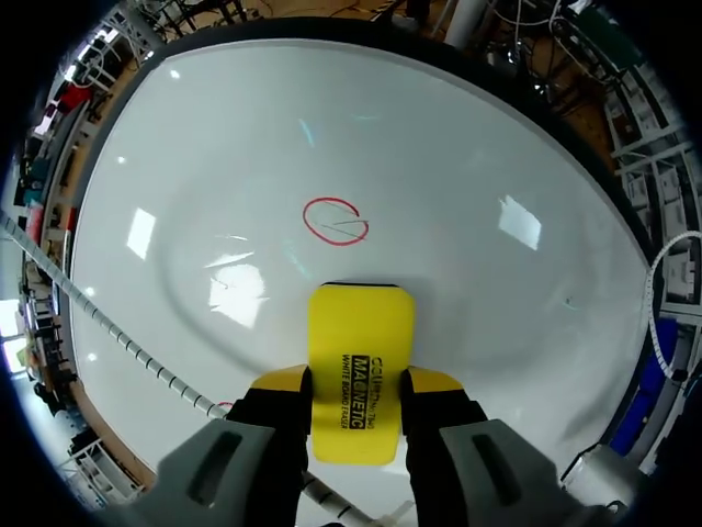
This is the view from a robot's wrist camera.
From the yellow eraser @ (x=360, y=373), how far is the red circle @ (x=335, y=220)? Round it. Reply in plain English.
Taking depth into account, the yellow eraser and the red circle are 8 cm apart.
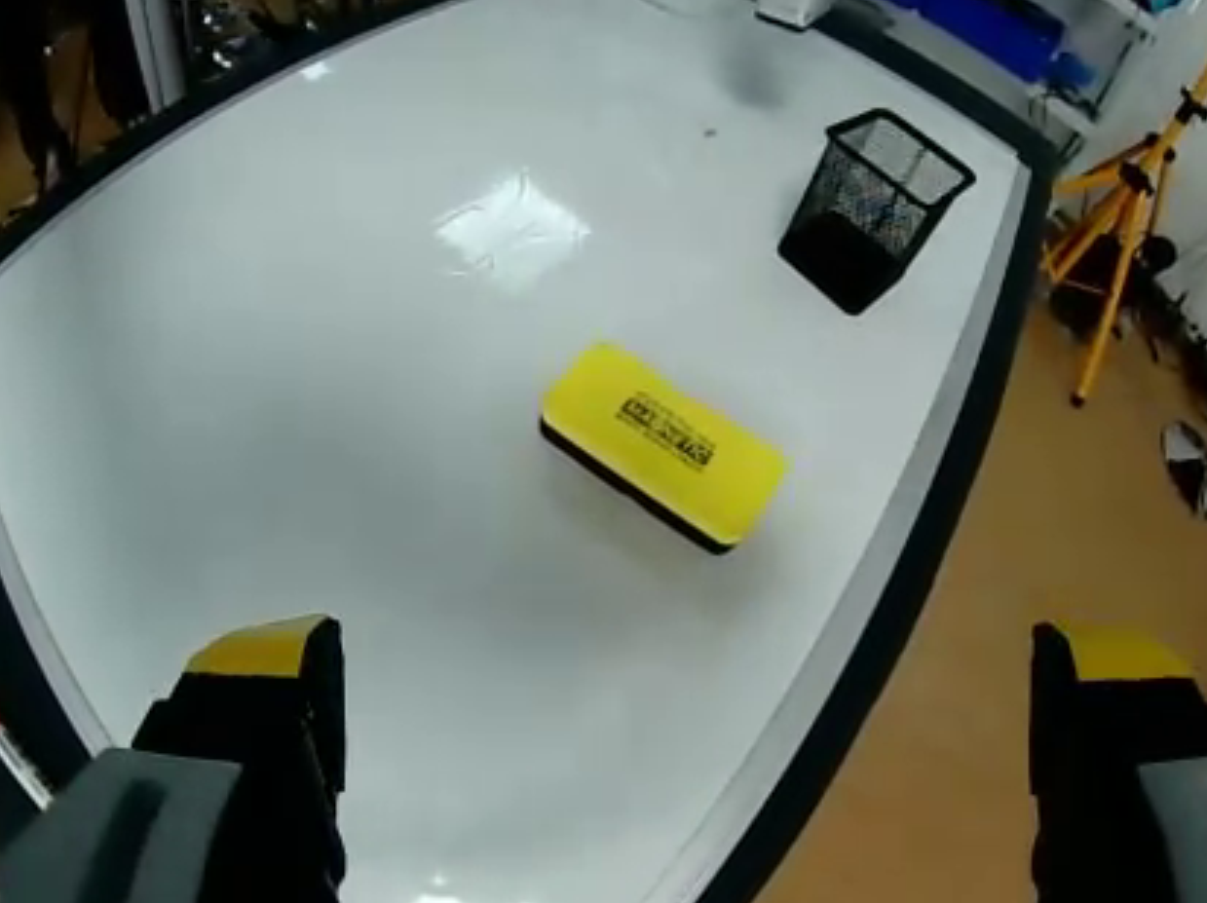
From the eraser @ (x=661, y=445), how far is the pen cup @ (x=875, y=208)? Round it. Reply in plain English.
Taking depth into account, the eraser and the pen cup are 18 cm apart.
